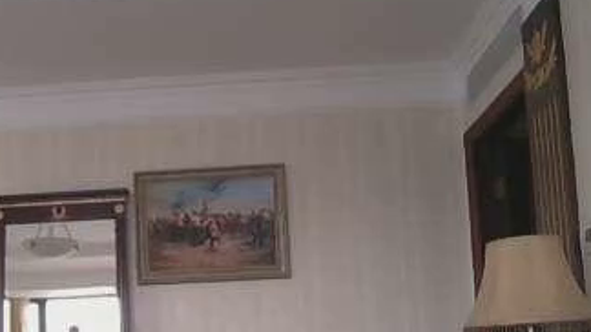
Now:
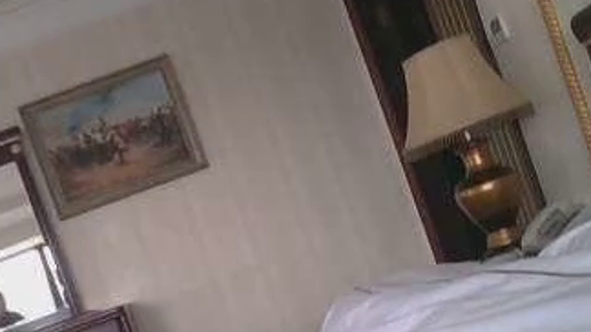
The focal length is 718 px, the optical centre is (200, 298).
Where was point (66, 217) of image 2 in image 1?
[144, 284]
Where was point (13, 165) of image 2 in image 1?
[112, 222]
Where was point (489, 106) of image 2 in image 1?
[556, 311]
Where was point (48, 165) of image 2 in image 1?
[144, 231]
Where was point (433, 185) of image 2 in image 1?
out of view
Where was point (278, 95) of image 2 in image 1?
[376, 232]
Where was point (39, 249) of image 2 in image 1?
[110, 304]
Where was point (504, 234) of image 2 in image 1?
out of view
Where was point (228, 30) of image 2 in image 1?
[348, 159]
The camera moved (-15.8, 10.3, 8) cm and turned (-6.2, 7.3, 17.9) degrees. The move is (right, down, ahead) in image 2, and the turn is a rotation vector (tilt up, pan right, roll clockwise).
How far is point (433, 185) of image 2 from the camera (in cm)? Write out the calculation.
In image 1: out of view, so can't triangulate
Estimated depth: about 350.7 cm
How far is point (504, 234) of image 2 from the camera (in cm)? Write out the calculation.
In image 1: out of view, so can't triangulate
Estimated depth: about 235.0 cm
